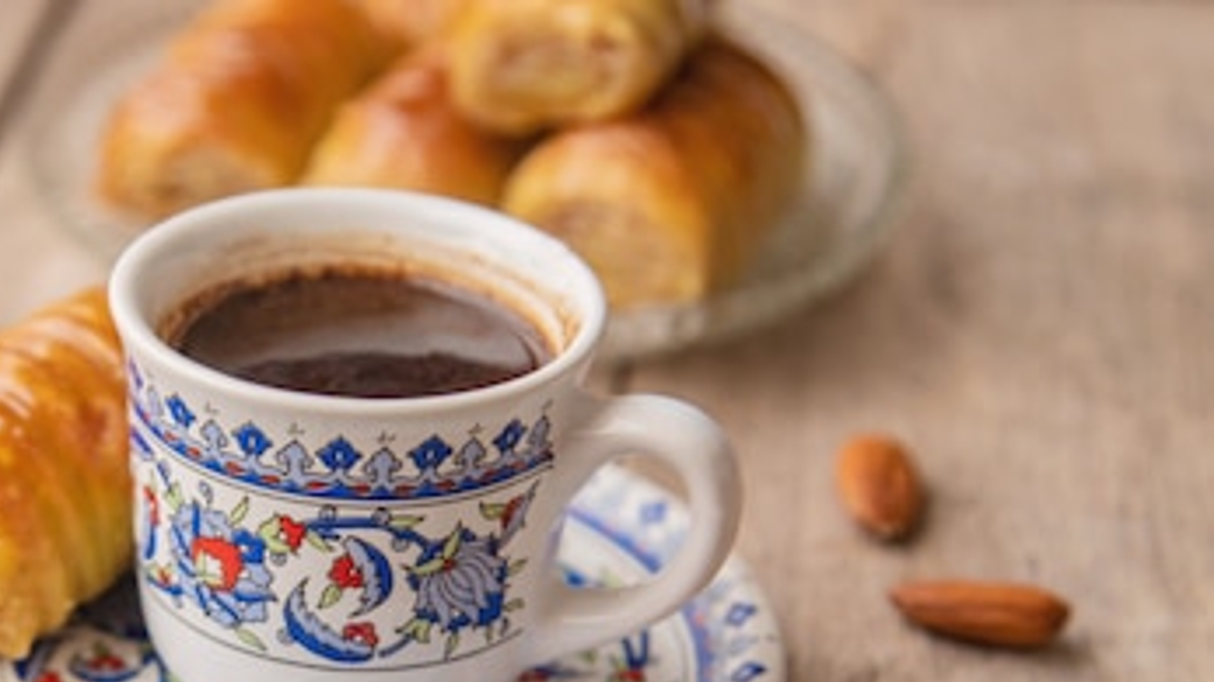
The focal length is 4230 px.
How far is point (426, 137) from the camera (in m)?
0.676
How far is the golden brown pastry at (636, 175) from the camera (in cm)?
66.2
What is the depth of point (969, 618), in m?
0.590
